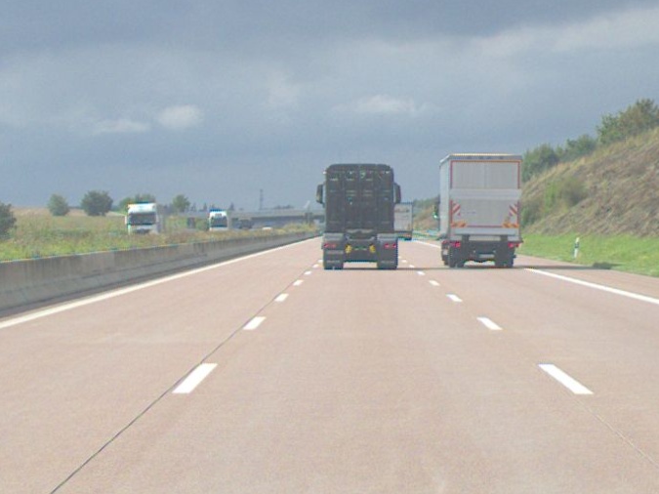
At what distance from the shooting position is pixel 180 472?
19.7 m

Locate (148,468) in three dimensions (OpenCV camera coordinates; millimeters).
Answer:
(-1077, 1307, 19921)

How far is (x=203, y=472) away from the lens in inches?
774

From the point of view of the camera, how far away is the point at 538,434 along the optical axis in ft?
77.1

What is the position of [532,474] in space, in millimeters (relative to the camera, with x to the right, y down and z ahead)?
(1201, 1340, 19773)

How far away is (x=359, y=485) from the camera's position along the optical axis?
1890 cm

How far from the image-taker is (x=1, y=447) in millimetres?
21913

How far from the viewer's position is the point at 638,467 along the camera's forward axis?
20.3 metres

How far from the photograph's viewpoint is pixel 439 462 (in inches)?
815

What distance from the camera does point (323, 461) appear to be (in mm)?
20673

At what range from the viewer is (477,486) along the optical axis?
18.9 meters

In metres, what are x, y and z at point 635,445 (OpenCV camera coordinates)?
(2.04, 1.32, 22.28)
